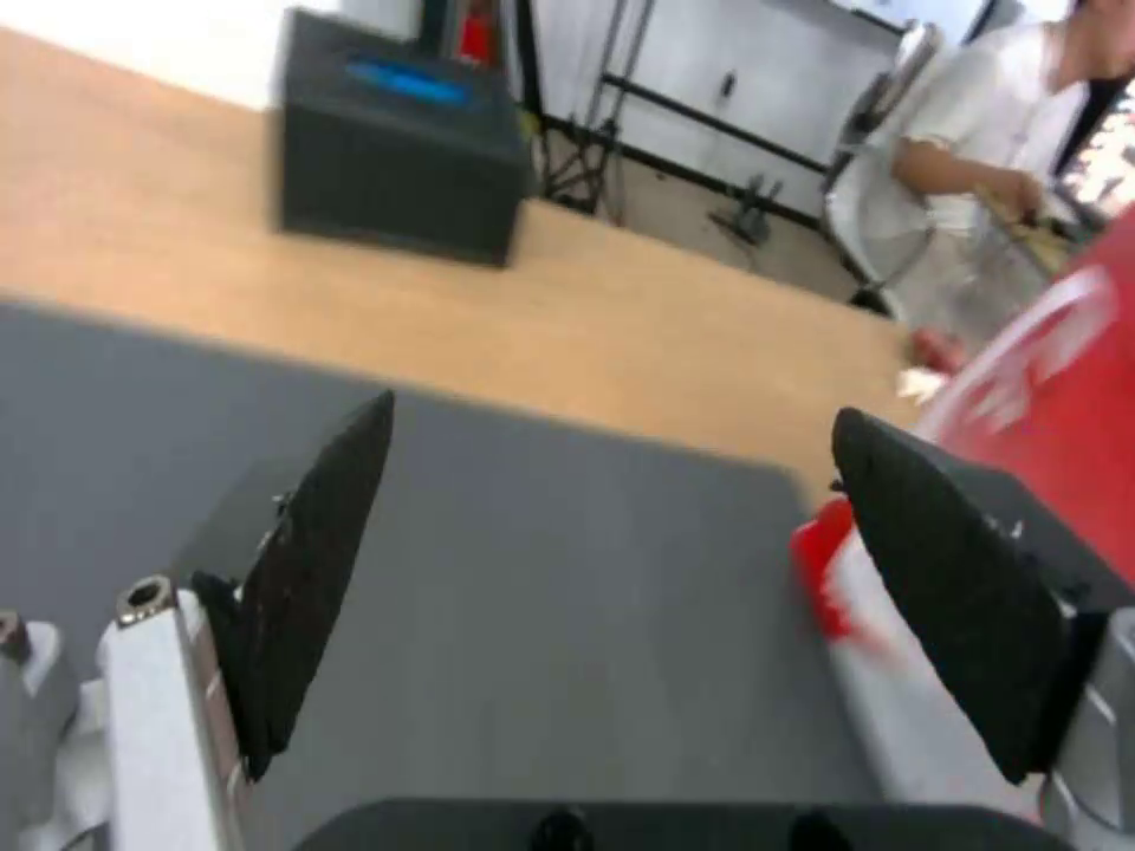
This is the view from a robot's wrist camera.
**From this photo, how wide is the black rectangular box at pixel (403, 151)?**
roughly 193 millimetres

